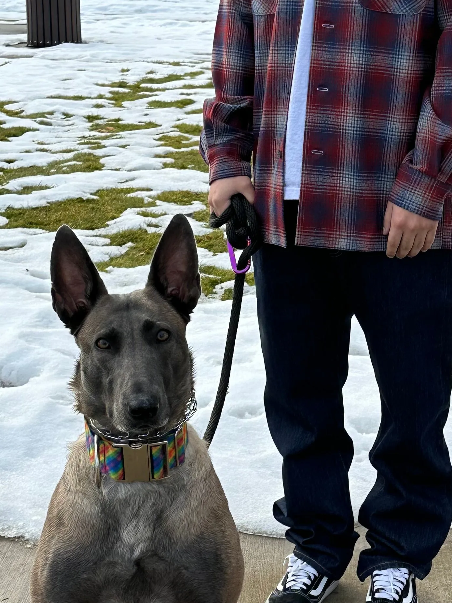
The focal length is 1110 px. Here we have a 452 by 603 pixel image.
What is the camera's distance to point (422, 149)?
2670 mm

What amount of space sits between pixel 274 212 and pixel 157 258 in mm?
542

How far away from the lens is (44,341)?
4.97 metres

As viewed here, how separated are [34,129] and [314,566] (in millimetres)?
7538

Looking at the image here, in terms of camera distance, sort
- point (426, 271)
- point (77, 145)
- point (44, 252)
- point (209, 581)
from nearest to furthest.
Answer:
point (209, 581), point (426, 271), point (44, 252), point (77, 145)

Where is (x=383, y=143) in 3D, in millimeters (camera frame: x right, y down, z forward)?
(396, -397, 2762)

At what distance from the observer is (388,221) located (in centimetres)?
272

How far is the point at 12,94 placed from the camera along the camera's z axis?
11755mm

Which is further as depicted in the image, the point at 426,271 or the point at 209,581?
the point at 426,271

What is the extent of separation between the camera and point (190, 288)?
251cm

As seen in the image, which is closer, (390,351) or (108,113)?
(390,351)

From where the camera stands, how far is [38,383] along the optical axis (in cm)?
450

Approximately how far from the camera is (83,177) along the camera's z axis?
325 inches

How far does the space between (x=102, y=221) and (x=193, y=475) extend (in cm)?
479

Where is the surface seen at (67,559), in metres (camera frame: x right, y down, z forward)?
(-0.32, 0.52, 2.34)

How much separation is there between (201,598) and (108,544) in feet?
0.73

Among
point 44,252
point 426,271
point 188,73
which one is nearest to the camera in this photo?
point 426,271

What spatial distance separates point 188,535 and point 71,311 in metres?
0.55

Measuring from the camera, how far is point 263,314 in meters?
3.04

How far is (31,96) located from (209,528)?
32.4 ft

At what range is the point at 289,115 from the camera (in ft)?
9.36

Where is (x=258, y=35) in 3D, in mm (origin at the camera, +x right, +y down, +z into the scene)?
(86, -714, 2944)

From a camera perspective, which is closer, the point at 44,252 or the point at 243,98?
the point at 243,98
